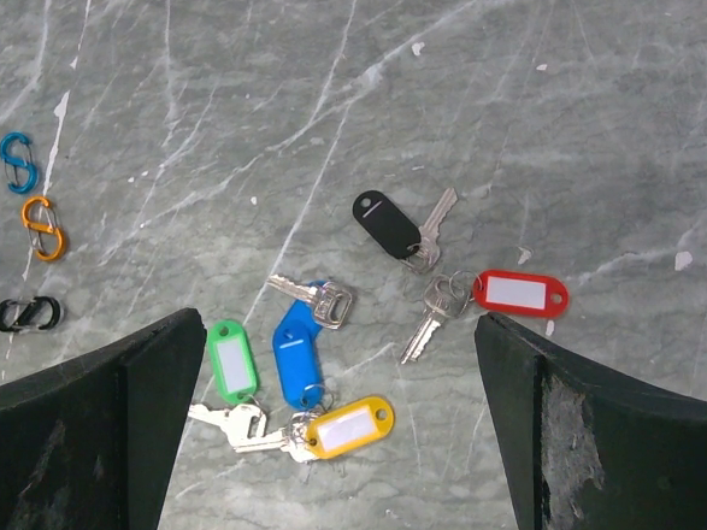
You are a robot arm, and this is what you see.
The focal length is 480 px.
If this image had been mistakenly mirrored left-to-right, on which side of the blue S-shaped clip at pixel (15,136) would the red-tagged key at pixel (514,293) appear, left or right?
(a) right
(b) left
(b)
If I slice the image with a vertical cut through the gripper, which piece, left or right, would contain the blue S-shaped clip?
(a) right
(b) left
(b)
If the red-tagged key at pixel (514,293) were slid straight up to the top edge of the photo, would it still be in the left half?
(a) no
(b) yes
(a)
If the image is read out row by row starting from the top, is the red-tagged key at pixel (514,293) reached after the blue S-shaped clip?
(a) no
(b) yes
(b)
